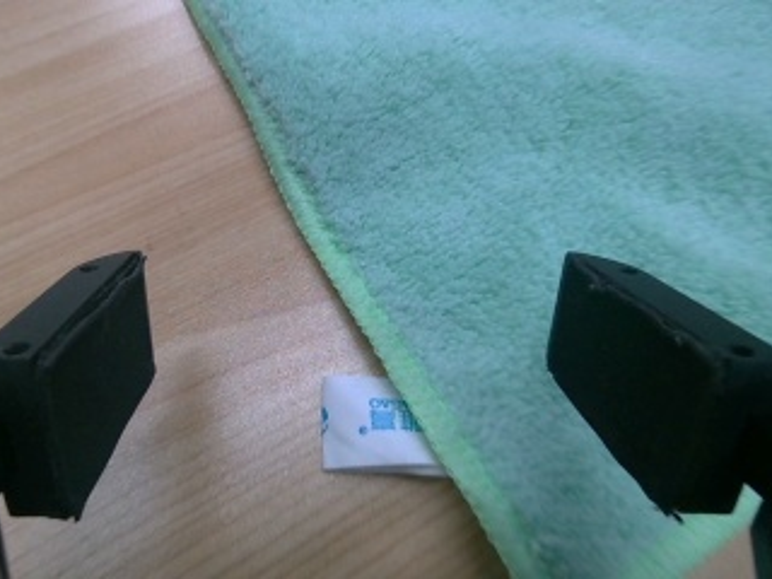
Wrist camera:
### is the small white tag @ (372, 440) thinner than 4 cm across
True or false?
true

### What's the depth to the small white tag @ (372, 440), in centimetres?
~11.4 cm

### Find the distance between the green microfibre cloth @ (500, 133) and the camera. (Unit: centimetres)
~14.2 cm

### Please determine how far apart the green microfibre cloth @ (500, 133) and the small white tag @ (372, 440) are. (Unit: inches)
~3.5 in

